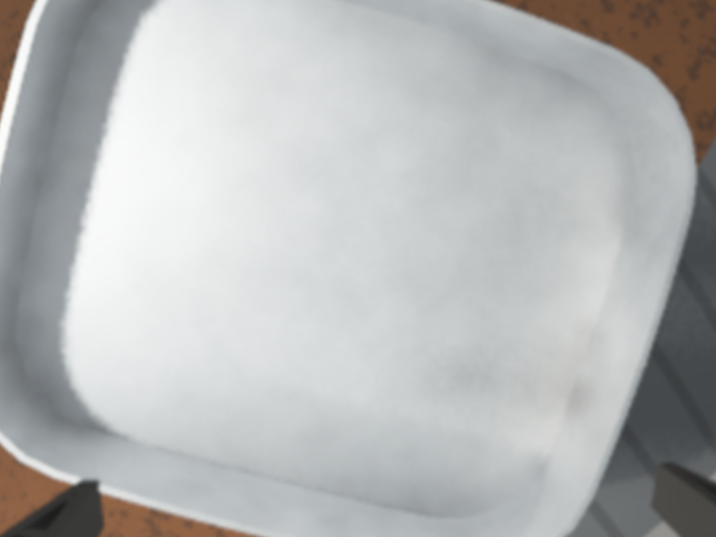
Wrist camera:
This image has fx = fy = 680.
[INFO] point (46, 183) depth from viewpoint (centimeters): 26.3
[INFO] point (174, 367) depth from viewpoint (centimeters): 27.7
[INFO] the tray @ (321, 249) depth from viewpoint (centimeters): 27.6
[INFO] point (375, 4) depth from viewpoint (centimeters): 25.7
[INFO] point (321, 508) depth from viewpoint (centimeters): 27.3
